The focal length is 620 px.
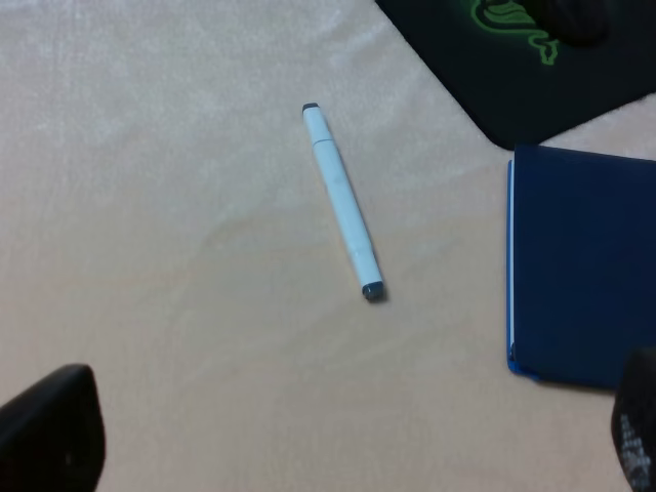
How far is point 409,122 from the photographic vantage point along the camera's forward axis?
45.4 centimetres

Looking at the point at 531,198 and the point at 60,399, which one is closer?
the point at 60,399

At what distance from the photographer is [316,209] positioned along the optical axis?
0.413 m

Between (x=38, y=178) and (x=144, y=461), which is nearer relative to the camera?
(x=144, y=461)

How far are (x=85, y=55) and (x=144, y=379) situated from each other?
265 mm

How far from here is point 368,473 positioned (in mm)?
330

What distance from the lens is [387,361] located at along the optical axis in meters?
0.361

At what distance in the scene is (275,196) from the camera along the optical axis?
41.7 centimetres

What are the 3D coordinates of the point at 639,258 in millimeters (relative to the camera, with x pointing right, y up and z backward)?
(191, -10, -384)

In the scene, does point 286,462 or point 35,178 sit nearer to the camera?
point 286,462

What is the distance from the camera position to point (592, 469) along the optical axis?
0.334 meters

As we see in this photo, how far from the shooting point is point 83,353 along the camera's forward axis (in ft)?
1.176

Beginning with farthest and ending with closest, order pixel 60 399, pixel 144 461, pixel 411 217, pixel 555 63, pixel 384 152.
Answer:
pixel 555 63 > pixel 384 152 > pixel 411 217 > pixel 144 461 > pixel 60 399

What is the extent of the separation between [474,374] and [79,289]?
0.239 m

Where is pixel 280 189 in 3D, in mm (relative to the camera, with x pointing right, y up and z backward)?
(-31, 36, -420)

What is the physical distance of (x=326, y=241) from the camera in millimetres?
400

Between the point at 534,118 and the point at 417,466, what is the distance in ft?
0.872

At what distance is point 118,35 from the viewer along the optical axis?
49.0cm

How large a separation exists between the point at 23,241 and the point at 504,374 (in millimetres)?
304

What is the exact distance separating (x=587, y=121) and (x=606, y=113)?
0.057 ft

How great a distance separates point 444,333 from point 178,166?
0.209m

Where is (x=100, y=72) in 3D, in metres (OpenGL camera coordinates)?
(-0.168, 0.127, -0.470)

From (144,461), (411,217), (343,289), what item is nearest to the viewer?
(144,461)
